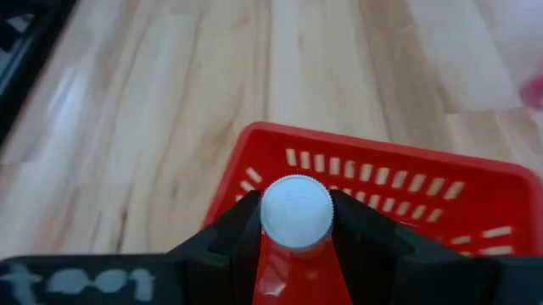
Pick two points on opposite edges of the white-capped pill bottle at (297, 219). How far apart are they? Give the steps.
True span ≈ 2.6 cm
Opposite edges: (297, 174), (297, 248)
Apparent span = 248 - 174 = 74 px
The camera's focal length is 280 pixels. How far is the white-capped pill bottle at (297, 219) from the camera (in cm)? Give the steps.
Depth = focal length × true span / apparent span = 280 × 2.6 / 74 = 9.8 cm
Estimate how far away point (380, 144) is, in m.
0.110
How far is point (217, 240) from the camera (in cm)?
6.7
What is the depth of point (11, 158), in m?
0.235
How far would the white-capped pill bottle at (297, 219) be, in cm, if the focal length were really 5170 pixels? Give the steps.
Depth = focal length × true span / apparent span = 5170 × 2.6 / 74 = 181.6 cm
